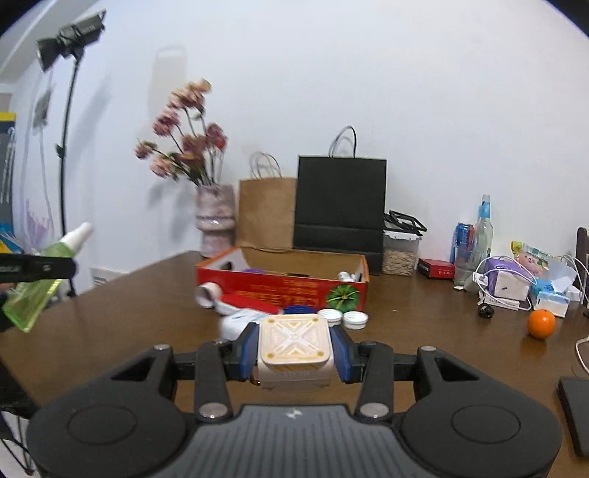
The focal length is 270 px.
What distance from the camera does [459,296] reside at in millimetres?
593

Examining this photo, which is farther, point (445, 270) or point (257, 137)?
point (257, 137)

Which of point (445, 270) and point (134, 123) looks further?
point (134, 123)

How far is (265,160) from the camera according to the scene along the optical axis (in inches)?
34.11

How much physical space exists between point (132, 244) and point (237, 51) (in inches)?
37.29

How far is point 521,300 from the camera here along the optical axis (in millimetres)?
487

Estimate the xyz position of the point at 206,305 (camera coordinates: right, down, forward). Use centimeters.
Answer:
(-17.1, 7.6, 50.2)

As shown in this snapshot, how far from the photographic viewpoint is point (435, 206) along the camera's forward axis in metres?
0.774

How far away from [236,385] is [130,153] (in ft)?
3.837

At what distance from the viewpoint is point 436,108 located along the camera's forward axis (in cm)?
68.8

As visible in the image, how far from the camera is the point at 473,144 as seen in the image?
0.684 metres

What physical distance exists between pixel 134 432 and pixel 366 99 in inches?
36.78

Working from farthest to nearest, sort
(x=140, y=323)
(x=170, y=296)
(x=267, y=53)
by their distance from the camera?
(x=267, y=53)
(x=170, y=296)
(x=140, y=323)

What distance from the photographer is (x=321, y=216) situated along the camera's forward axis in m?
0.761

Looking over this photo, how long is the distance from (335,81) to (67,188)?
1.569 metres

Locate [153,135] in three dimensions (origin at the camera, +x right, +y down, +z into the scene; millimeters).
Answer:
(-601, -550, 950)

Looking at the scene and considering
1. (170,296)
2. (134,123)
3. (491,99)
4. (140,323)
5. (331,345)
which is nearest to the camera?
(331,345)

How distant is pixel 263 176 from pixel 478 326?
76.5 cm

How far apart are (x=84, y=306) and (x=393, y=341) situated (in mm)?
617

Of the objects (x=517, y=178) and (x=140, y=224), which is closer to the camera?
(x=517, y=178)

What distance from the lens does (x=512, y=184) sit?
0.673m

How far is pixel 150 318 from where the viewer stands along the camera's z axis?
0.448 meters

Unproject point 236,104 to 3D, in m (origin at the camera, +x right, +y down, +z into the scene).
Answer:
(-0.214, -0.574, 0.842)
